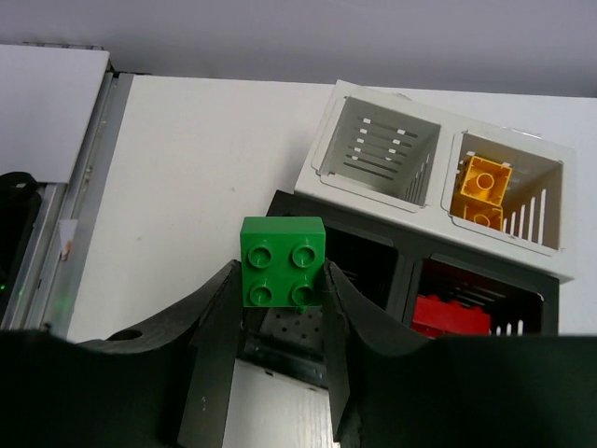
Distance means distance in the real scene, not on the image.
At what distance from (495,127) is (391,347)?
262 millimetres

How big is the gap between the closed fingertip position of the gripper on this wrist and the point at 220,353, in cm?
5.3

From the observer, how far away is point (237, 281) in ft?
0.424

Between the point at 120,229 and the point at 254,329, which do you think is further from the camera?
the point at 120,229

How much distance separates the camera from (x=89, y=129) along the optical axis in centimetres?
41.4

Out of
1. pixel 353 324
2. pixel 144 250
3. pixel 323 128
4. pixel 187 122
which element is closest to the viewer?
pixel 353 324

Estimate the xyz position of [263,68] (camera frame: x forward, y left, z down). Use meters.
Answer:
(0.482, 0.047, -0.213)

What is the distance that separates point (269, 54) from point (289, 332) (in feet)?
1.144

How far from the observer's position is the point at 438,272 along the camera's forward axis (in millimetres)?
235

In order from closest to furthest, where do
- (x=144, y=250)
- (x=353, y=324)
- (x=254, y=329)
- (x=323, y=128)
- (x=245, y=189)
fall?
(x=353, y=324)
(x=254, y=329)
(x=323, y=128)
(x=144, y=250)
(x=245, y=189)

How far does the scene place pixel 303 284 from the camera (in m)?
0.136

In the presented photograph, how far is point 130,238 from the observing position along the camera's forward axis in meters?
0.359

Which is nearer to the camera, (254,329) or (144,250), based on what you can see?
(254,329)

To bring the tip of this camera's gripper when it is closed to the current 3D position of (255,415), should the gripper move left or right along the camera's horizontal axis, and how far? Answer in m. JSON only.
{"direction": "left", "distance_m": 0.030}

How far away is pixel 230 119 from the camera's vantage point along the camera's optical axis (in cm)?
42.4

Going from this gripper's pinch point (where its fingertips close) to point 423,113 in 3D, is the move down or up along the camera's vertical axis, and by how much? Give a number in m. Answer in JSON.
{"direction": "up", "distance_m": 0.104}

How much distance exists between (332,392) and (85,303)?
307 millimetres

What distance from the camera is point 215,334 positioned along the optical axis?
0.097 m

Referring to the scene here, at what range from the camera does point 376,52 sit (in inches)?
18.05

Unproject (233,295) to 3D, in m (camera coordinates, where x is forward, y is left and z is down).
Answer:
(0.121, 0.022, 0.022)

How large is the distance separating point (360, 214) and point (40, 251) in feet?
1.034

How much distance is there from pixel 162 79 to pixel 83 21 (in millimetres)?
110

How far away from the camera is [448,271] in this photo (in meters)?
0.231

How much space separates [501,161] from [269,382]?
26.0 cm

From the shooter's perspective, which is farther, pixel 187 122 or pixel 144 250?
pixel 187 122

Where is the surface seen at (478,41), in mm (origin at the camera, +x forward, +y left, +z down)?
(441, -220, -229)

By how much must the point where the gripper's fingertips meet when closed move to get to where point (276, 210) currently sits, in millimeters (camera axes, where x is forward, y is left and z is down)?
(84, 8, -29)
